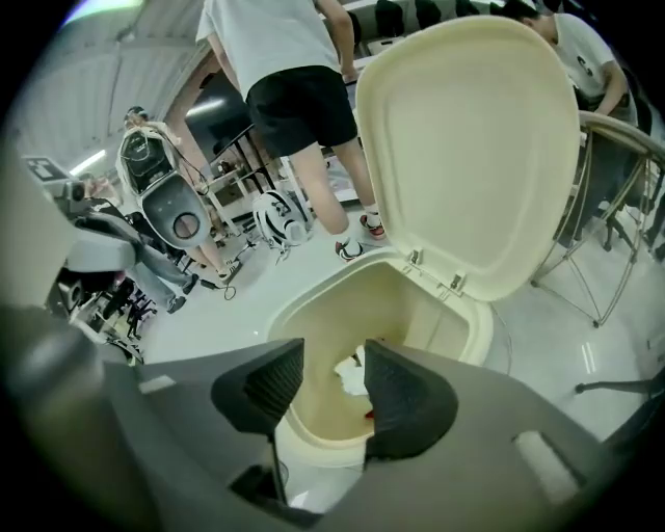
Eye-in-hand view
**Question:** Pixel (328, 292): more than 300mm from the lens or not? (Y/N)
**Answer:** N

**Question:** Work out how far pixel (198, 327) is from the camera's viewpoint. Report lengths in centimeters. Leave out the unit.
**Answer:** 87.0

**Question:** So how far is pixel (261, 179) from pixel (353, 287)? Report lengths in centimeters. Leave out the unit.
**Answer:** 230.9

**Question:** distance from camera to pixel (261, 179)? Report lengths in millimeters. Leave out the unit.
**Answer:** 1909

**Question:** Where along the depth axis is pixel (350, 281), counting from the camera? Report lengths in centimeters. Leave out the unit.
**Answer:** 25.0

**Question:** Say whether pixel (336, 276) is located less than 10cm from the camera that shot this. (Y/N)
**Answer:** N

